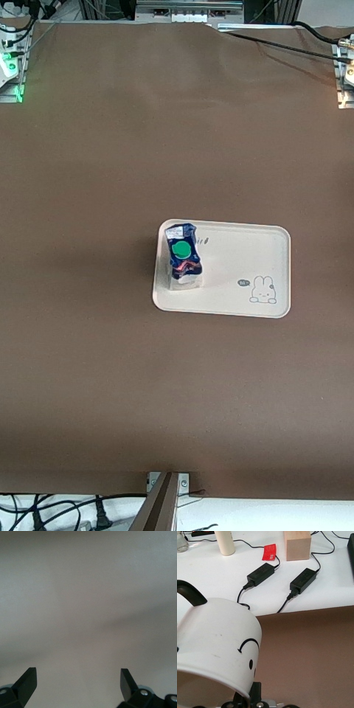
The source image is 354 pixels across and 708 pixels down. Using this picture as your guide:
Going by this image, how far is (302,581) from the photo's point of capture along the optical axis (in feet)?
1.970

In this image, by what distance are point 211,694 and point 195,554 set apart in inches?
31.43

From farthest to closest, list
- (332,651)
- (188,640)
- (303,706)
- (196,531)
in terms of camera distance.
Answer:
(196,531) > (332,651) > (303,706) > (188,640)

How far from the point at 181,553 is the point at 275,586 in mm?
514

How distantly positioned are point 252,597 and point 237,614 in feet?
1.523

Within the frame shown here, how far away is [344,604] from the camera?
1.853 ft

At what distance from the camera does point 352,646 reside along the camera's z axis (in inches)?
18.13

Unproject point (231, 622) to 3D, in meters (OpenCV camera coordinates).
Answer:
(-0.029, 0.002, 0.145)

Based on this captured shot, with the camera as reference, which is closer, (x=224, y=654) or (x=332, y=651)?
(x=224, y=654)

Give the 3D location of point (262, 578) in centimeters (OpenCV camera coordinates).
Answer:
(-1.3, -15.1, 64.8)

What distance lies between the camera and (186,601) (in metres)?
0.624

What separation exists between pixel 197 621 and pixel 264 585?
0.524 meters

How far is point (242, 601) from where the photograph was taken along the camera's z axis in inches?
23.76

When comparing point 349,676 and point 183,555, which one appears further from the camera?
point 183,555

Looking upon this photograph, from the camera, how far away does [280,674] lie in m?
0.427

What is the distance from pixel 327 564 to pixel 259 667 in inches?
19.61

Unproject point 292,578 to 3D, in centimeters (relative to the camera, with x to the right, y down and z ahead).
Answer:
(10.2, -15.2, 65.7)

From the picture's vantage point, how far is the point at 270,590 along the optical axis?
0.627 metres

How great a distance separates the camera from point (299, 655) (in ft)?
1.493

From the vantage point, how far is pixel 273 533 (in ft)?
2.871

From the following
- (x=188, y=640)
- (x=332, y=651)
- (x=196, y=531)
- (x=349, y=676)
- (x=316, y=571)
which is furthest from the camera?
(x=196, y=531)

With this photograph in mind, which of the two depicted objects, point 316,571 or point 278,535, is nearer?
point 316,571

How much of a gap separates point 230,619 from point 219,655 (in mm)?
38
